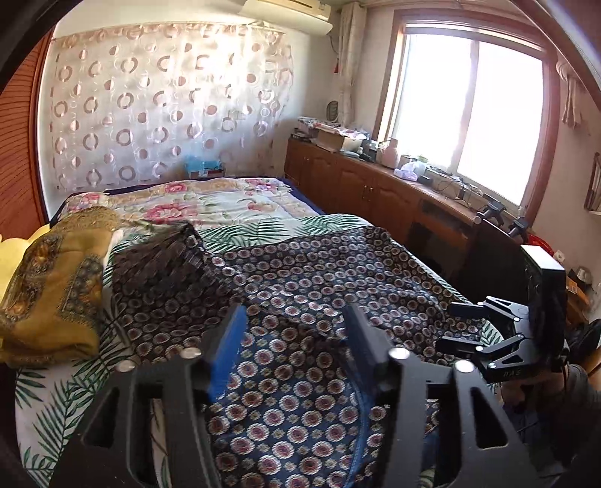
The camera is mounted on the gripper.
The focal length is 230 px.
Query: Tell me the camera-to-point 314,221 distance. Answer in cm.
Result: 48.3
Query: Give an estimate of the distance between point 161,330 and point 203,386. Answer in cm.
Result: 16.4
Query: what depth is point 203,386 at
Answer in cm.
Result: 6.2
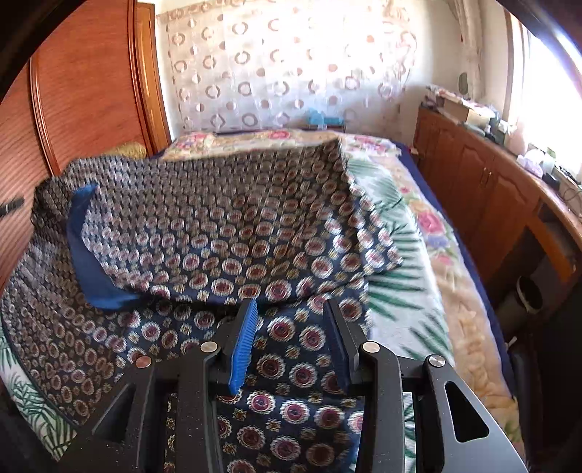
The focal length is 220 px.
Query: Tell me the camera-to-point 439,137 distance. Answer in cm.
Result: 125.3
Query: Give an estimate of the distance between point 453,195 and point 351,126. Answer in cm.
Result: 116.5
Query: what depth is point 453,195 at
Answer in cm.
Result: 117.1
